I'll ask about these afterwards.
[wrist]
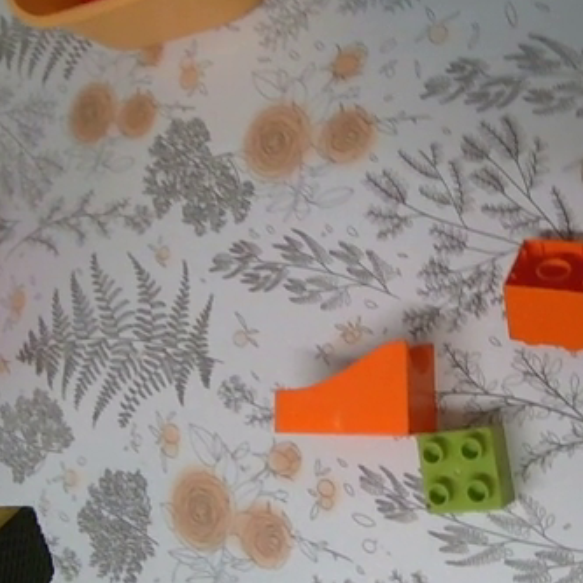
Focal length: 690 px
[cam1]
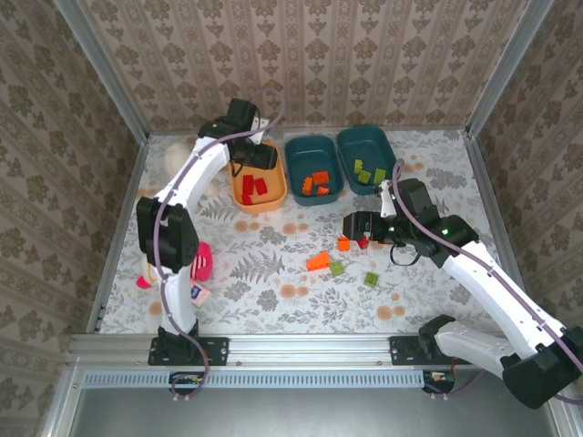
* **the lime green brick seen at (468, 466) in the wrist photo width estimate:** 0.035 metres
